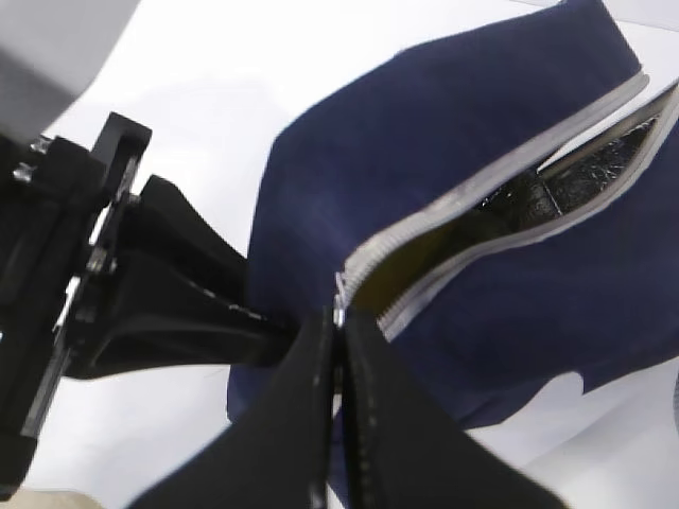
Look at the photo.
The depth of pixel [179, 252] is 20.7 cm.
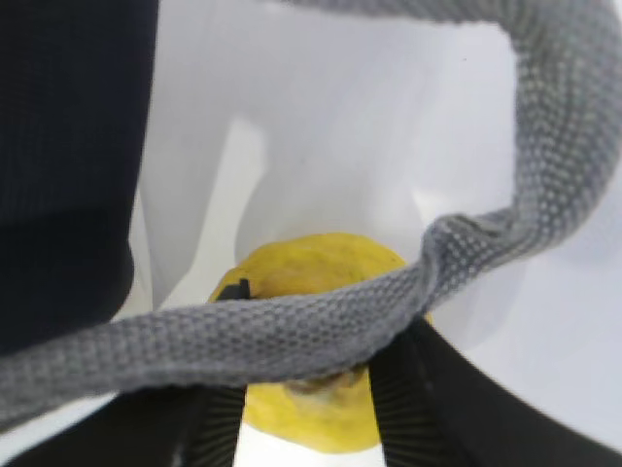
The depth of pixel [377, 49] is 19.3 cm.
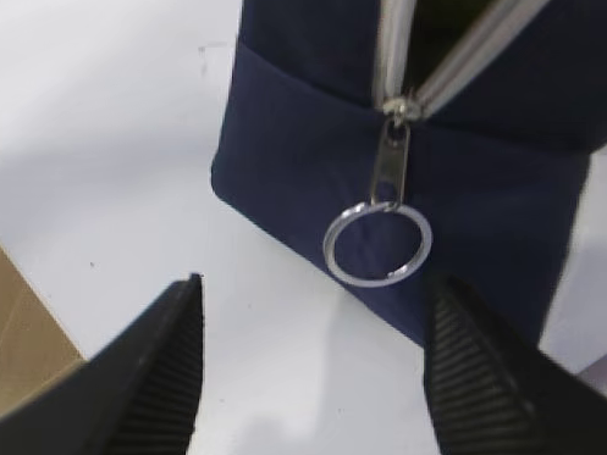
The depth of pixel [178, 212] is 27.1 cm.
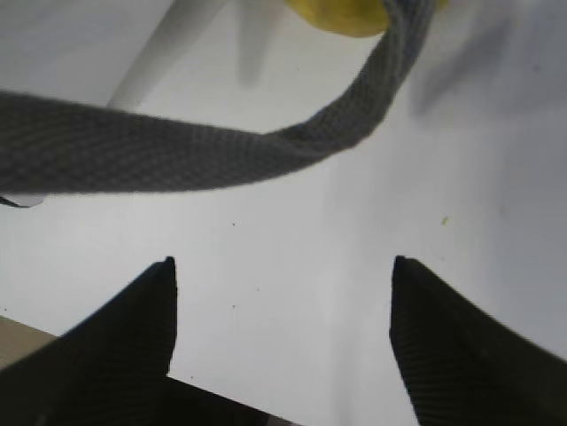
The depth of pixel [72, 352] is 7.5 cm.
